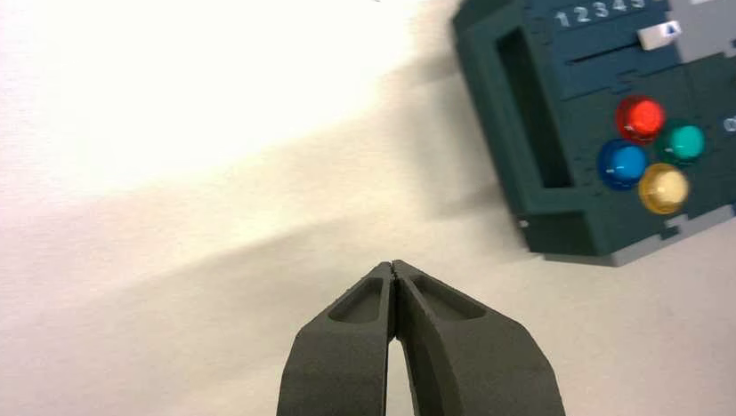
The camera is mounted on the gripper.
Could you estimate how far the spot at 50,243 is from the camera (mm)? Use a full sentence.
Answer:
As far as I can tell, the spot at 50,243 is 234 mm from the camera.
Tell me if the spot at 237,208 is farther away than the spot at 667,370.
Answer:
No.
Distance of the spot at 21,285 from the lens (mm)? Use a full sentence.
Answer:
The spot at 21,285 has a depth from the camera of 231 mm.
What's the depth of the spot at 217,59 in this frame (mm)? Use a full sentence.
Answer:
Looking through the camera, the spot at 217,59 is about 256 mm away.
